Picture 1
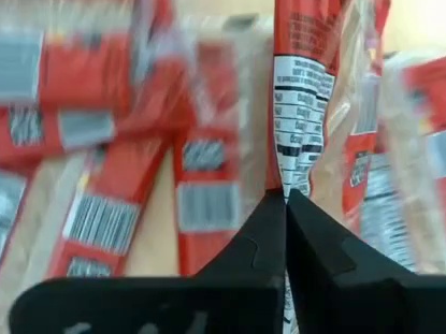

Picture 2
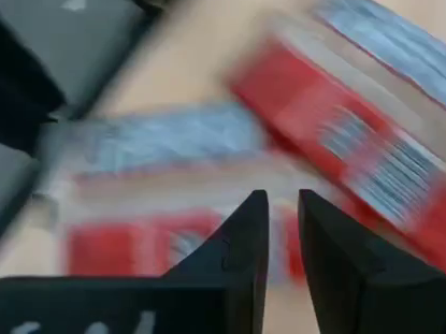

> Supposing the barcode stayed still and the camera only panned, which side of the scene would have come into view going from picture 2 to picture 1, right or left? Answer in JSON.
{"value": "right"}
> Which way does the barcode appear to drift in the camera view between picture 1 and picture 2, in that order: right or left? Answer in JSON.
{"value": "right"}
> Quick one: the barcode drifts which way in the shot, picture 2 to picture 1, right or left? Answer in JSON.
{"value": "left"}
